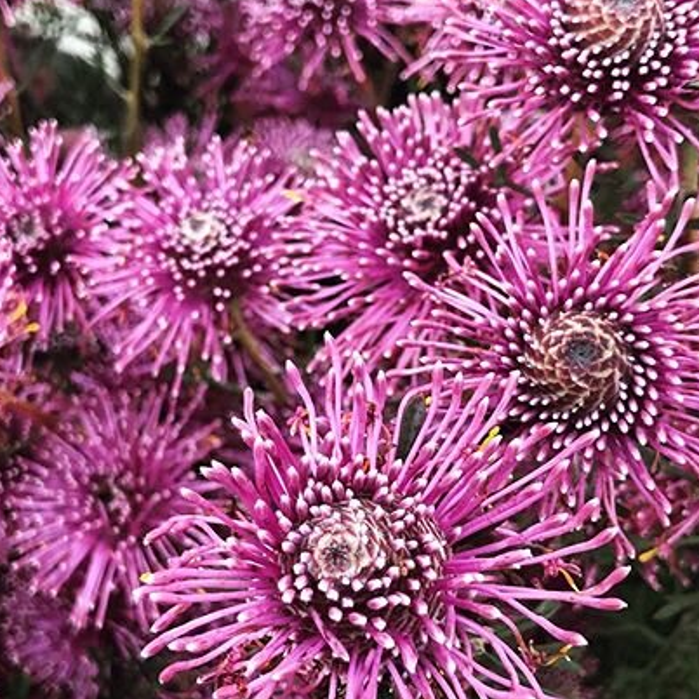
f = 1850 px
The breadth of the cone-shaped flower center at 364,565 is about 2.1 cm.
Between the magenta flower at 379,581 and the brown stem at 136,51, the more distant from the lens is the brown stem.
